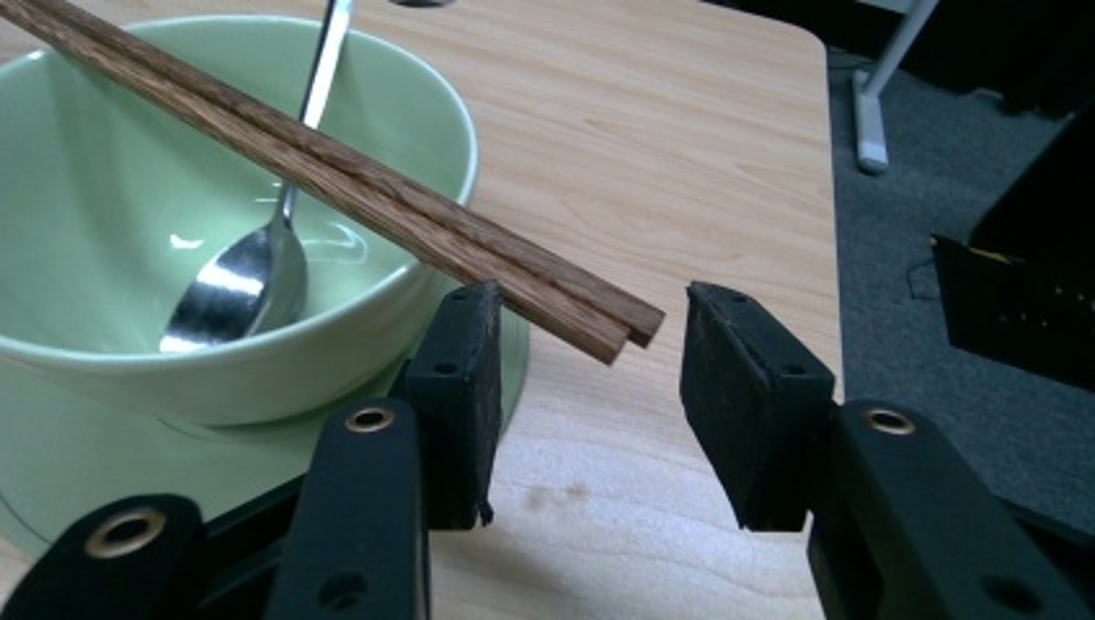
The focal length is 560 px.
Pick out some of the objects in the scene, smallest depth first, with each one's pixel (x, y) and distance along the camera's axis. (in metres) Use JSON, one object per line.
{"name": "wooden chopstick", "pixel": [587, 311], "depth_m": 0.110}
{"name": "light green plate", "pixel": [63, 458], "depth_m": 0.145}
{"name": "metal spoon", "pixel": [256, 285], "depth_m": 0.152}
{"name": "light green bowl", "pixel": [112, 205], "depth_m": 0.161}

